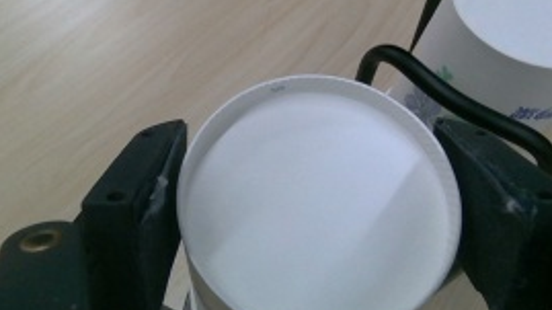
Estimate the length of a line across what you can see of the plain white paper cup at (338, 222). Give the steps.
Real size ≈ 4.9 cm
Opposite edges: (179, 222), (458, 222)
Size in pixels = 458 - 179 = 279 px
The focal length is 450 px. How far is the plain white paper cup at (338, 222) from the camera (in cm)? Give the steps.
Depth = focal length · real size / size in pixels = 450 · 4.9 / 279 = 7.9 cm
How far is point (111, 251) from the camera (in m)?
0.069
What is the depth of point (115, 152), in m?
0.272
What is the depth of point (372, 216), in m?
0.080
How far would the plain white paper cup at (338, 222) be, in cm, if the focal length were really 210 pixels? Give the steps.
Depth = focal length · real size / size in pixels = 210 · 4.9 / 279 = 3.7 cm
